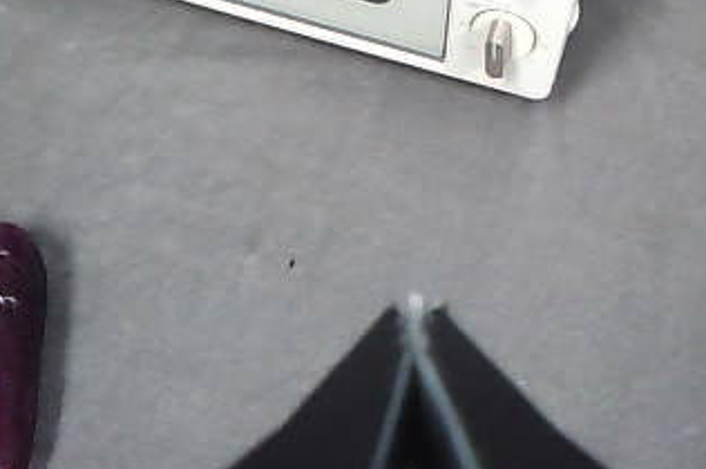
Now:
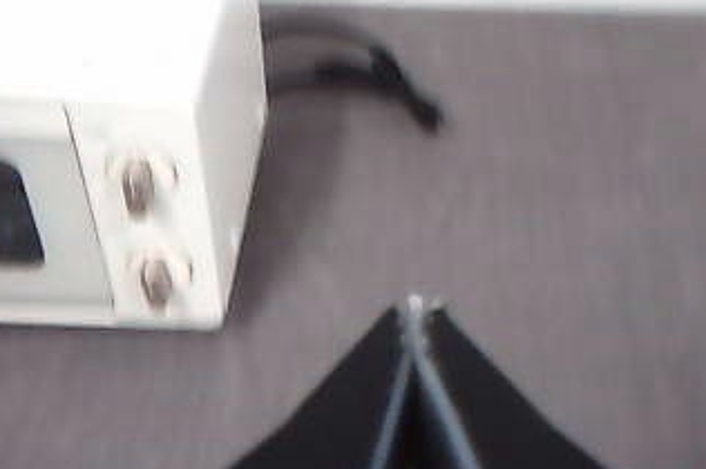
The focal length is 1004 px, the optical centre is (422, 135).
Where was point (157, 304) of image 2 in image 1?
[494, 67]
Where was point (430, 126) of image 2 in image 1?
out of view
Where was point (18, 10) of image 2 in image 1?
out of view
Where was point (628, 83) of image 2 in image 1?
out of view
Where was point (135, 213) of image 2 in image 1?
out of view
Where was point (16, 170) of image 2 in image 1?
out of view
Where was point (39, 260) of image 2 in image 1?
out of view
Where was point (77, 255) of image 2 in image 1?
out of view
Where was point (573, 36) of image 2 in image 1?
out of view
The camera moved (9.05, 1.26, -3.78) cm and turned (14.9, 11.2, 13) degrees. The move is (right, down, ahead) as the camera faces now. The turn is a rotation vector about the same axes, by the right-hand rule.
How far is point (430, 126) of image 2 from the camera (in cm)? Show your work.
In image 1: out of view, so can't triangulate
Depth by eye ≈ 80.6 cm
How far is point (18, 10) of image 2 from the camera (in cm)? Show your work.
In image 1: out of view, so can't triangulate
Depth by eye ≈ 54.5 cm
